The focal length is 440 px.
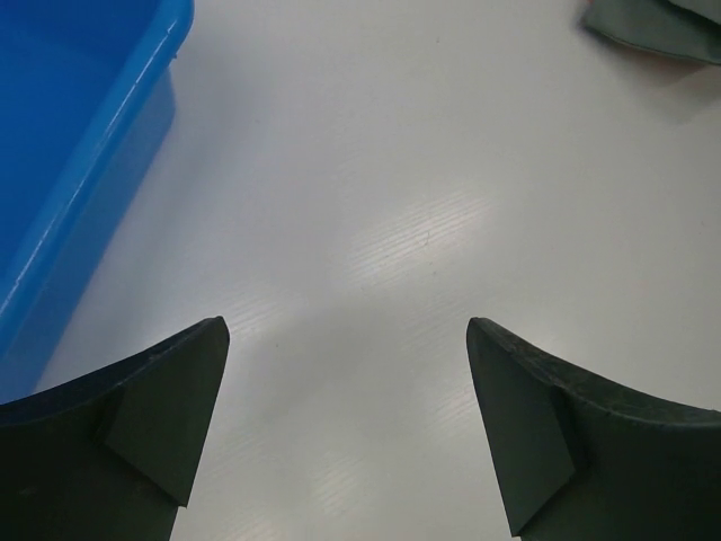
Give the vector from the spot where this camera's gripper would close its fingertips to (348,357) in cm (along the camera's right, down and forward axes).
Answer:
(-0.5, 4.8, 19.7)

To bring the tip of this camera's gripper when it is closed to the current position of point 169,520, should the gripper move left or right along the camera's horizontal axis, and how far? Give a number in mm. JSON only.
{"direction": "left", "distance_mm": 41}

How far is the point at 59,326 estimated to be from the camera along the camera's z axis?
0.945 ft

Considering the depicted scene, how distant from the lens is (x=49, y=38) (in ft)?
1.110

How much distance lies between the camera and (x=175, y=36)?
229mm

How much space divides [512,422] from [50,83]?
40.5 cm

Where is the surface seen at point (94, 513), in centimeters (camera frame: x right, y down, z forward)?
(-4.8, 4.2, 7.8)

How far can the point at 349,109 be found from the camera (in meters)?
0.383

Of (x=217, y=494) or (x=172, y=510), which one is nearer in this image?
(x=172, y=510)

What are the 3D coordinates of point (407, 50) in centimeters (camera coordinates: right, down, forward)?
(4.2, -20.7, 40.2)

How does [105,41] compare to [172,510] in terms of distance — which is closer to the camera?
[172,510]

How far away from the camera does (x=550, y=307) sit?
15.17 inches

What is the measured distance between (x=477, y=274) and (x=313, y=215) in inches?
5.80

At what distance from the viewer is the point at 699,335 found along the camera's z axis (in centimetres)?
40.7

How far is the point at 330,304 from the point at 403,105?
0.190 m

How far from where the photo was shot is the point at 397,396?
0.349 m

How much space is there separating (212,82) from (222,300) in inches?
7.22

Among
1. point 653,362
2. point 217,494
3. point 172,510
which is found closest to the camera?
point 172,510

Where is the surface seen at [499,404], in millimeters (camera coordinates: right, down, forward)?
(36, 34, 115)

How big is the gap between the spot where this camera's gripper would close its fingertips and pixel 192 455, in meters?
0.060

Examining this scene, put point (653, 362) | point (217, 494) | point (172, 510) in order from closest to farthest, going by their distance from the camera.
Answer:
point (172, 510), point (217, 494), point (653, 362)

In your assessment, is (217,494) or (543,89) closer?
(217,494)

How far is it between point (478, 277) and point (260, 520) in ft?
0.831

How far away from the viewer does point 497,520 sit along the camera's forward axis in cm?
34.7

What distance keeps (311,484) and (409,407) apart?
0.093m

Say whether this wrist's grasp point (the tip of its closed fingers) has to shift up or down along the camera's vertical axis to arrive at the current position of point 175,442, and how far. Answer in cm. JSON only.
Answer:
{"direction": "down", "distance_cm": 2.5}

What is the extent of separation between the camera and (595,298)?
39.4 centimetres
